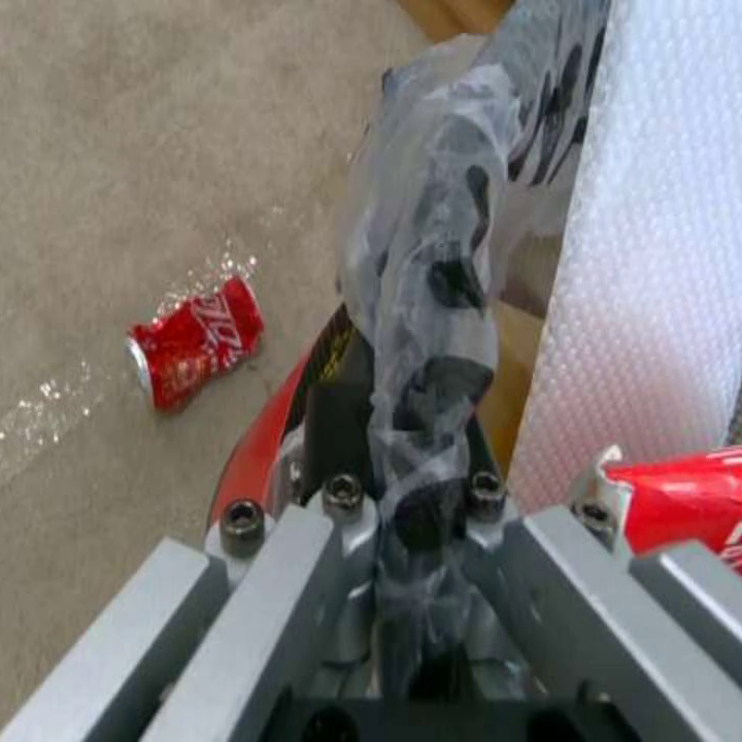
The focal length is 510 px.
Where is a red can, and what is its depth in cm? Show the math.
Location: (193, 341)
Edges: (140, 376), (260, 312)
Size in the image = sqrt((260 - 140)^2 + (376 - 312)^2) = 136 px
Actual size ≈ 11.8 cm
Depth = focal length * actual size / size in the image = 510 * 11.8 / 136 = 44.2 cm
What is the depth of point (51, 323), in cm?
47.1
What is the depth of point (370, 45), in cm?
75.3
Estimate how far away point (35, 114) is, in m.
0.546
